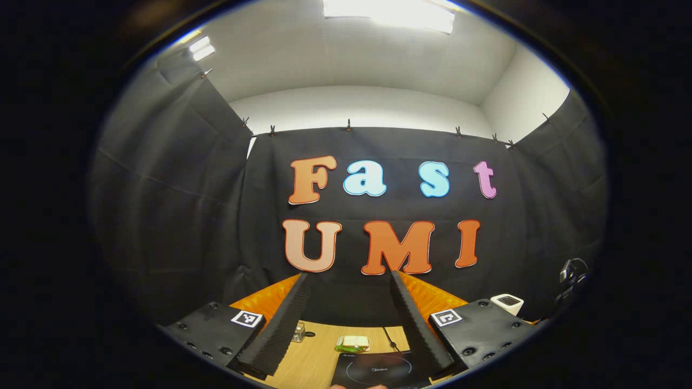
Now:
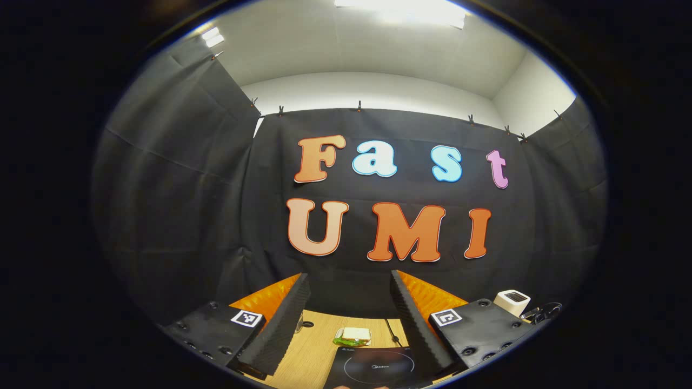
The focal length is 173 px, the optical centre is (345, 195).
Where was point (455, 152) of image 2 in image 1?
[442, 167]
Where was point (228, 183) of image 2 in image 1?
[226, 205]
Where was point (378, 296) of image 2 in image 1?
[374, 306]
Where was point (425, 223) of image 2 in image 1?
[415, 238]
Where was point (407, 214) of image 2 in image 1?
[397, 230]
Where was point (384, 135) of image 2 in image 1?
[373, 154]
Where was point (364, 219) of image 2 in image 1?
[357, 237]
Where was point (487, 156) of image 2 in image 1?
[475, 168]
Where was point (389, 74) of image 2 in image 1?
[377, 87]
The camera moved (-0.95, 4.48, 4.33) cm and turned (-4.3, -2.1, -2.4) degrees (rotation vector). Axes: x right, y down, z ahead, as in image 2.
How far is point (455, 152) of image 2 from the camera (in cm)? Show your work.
Same point in image 1: (442, 167)
Lens distortion: too large to triangulate
Depth by eye ~ 74.8 cm
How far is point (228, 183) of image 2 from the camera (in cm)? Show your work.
Same point in image 1: (226, 205)
Lens distortion: too large to triangulate
Depth by eye ~ 71.1 cm
